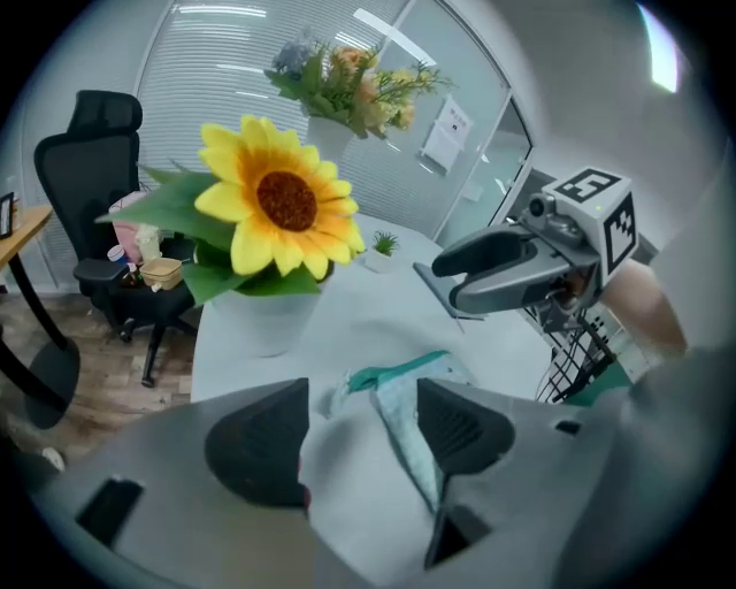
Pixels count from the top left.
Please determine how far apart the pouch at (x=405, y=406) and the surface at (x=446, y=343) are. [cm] approximately 16.4 cm
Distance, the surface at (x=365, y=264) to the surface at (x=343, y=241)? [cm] approximately 29.5 cm
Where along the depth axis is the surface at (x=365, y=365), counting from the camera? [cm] approximately 18.9 cm
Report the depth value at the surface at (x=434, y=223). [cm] approximately 143.2 cm
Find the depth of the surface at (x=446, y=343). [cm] approximately 27.5 cm
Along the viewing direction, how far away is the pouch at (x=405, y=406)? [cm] approximately 14.7 cm
